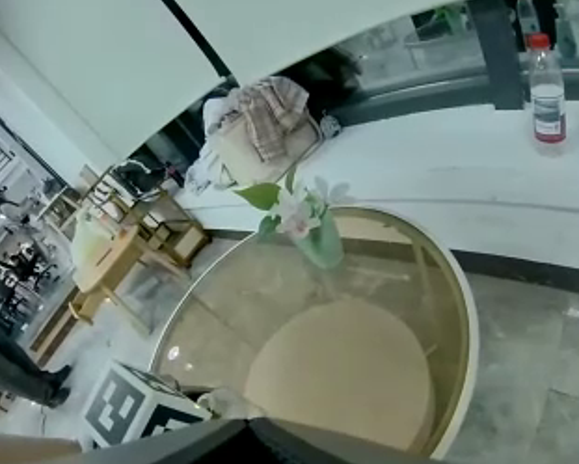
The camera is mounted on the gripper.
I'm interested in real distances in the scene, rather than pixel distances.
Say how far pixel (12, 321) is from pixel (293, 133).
Around 5.12 metres

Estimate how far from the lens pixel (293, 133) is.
Around 0.96 metres

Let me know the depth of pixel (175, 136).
Around 1.72 metres

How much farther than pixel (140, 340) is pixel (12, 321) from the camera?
Around 1.53 metres

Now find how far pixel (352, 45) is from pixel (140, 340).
Around 1.83 metres

